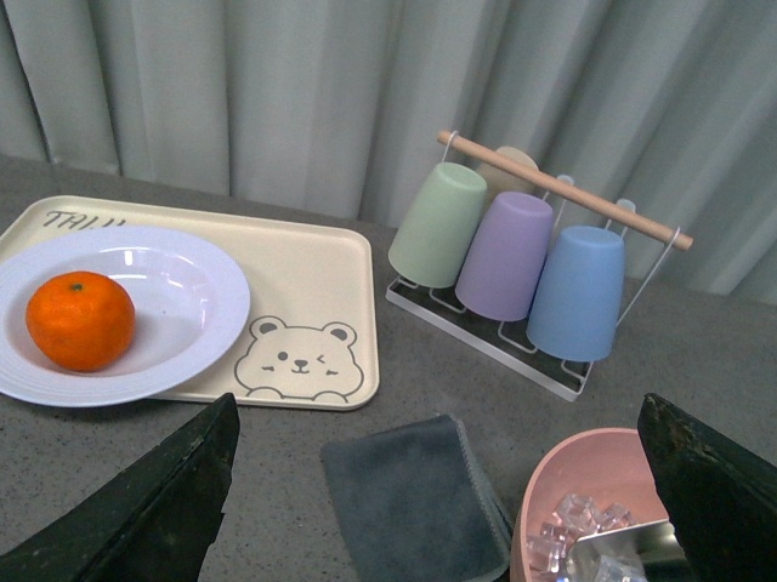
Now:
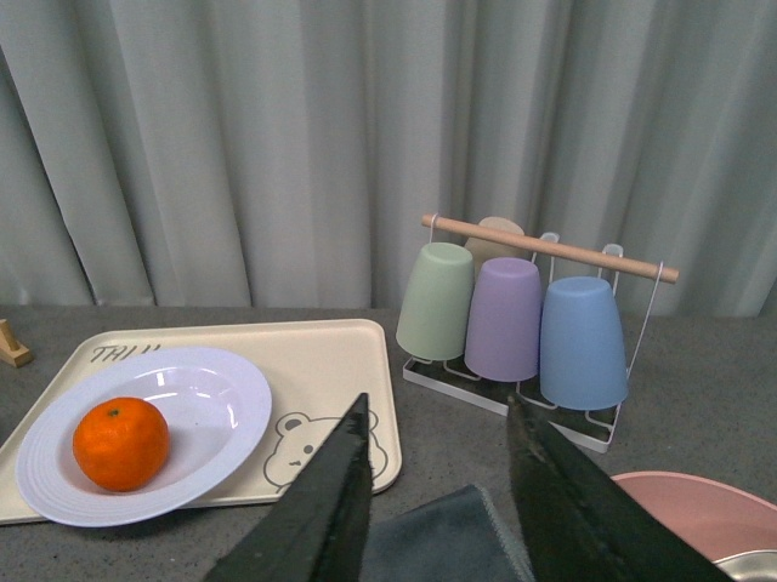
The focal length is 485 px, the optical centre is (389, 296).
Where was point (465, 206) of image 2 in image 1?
[474, 136]
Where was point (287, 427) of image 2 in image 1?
[261, 330]
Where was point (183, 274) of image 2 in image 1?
[158, 147]
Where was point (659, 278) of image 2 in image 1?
[672, 243]
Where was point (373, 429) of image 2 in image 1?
[351, 346]
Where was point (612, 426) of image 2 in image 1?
[584, 378]
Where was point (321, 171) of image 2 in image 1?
[333, 58]
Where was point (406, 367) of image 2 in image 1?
[390, 288]
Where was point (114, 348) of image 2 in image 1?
[72, 215]
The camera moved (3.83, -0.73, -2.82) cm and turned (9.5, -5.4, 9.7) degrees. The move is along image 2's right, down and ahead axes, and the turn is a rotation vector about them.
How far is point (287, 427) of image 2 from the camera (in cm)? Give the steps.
In image 1: (261, 330)
Lens distortion: small
With the camera's turn undone = (261, 330) rotated by (-9.5, 5.4, -9.7) degrees = (320, 428)
Disparity in x = 320 − 287 = 33 px
Pixels from centre = 320 − 389 = -69 px
Depth = (focal length × move right − pixels from centre × move ahead) / disparity = (485 × 3.83 − (-69) × (-2.82)) / 33 = (1857.55 − 194.58) / 33 = 1662.97 / 33 = 50.4 cm
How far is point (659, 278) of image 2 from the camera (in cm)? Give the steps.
In image 1: (672, 243)
Lens distortion: small
With the camera's turn undone = (672, 243) rotated by (-9.5, 5.4, -9.7) degrees = (726, 269)
Disparity in x = 726 − 659 = 67 px
Pixels from centre = 726 − 389 = 337 px
Depth = (focal length × move right − pixels from centre × move ahead) / disparity = (485 × 3.83 − 337 × (-2.82)) / 67 = (1857.55 − (-950.34)) / 67 = 2807.89 / 67 = 41.9 cm
